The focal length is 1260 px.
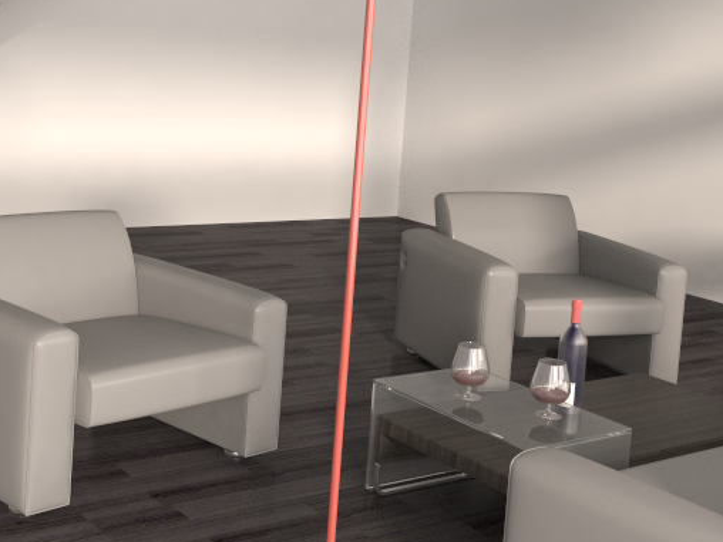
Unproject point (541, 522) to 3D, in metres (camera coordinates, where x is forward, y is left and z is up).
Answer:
(2.69, -0.37, -0.52)

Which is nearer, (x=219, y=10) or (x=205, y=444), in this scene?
(x=205, y=444)

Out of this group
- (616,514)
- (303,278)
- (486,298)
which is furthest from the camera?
(303,278)

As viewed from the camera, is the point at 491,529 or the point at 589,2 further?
the point at 589,2

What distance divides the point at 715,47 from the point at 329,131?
2.95m

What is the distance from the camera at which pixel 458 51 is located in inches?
348

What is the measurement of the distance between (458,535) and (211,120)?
519 cm

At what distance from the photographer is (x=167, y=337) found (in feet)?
12.9

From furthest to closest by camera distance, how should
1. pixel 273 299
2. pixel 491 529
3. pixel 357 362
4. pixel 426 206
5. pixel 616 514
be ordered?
1. pixel 426 206
2. pixel 357 362
3. pixel 273 299
4. pixel 491 529
5. pixel 616 514

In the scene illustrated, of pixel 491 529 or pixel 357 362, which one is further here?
pixel 357 362

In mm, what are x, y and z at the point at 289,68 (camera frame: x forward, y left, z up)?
(8685, 501, 1403)

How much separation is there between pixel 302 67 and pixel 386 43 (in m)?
0.76

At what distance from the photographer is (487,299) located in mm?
4897

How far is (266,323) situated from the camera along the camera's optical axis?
402 centimetres

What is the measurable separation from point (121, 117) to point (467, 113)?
7.96ft

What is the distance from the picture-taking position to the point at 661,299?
5197 millimetres

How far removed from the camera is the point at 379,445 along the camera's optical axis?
3901mm

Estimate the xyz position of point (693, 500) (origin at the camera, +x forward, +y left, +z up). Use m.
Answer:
(2.91, -0.75, -0.51)

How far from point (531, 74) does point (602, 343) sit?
3.17m

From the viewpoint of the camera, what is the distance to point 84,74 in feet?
25.5

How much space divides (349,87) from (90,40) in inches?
80.5

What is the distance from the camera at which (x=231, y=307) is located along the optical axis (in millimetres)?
4063

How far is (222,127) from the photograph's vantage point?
27.8 feet
